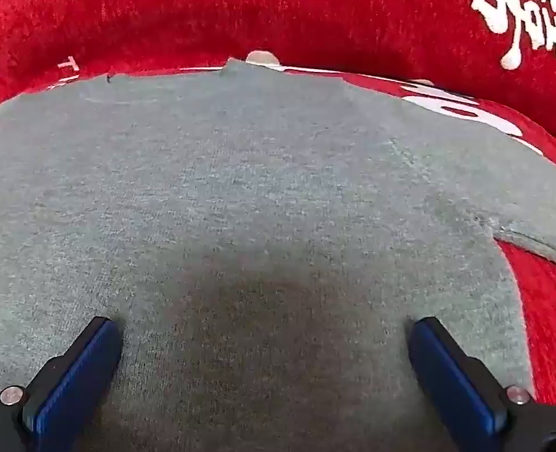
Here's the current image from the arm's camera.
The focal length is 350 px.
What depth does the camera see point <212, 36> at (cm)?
roughly 32.4 cm

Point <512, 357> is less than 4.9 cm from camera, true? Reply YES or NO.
NO

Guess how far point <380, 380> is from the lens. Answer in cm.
roughly 10.0 cm

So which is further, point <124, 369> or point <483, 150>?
point <483, 150>

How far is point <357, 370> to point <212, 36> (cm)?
roughly 34.5 cm

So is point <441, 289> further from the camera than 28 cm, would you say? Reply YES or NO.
NO

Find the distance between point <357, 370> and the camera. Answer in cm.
roughly 10.3 cm

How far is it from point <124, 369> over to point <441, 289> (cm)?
roughly 11.8 cm

